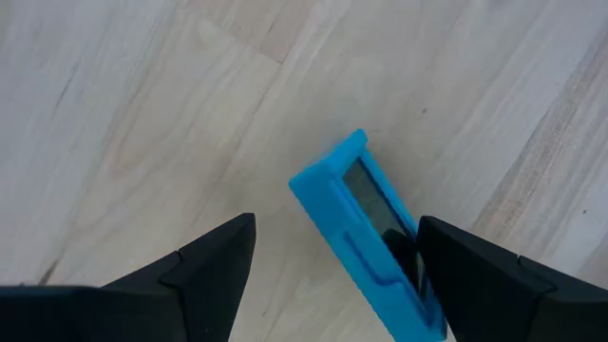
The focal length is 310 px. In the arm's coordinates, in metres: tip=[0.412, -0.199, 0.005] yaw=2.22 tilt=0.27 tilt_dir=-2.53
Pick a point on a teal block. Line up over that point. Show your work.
Teal block: at (366, 237)
Where the gripper would land: (335, 227)
Offset right in the picture ≈ 0.007 m
Offset up in the picture ≈ 0.004 m
Picture right, in the arm's axes = (cos(yaw), sin(yaw)) = (cos(2.22), sin(2.22)) = (-0.605, 0.797)
Picture up, in the arm's axes = (-sin(yaw), cos(yaw)) = (-0.797, -0.605)
Move = offset right × picture right + offset up × picture up = 0.007 × (-0.605, 0.797) + 0.004 × (-0.797, -0.605) = (-0.007, 0.003) m
Target = tip + move = (0.412, -0.199) + (-0.007, 0.003) = (0.405, -0.196) m
Distance to move = √((-0.007)² + 0.003²) = 0.008 m
Lined up before moving (within 0.02 m)? 0.008 < 0.02, so yes
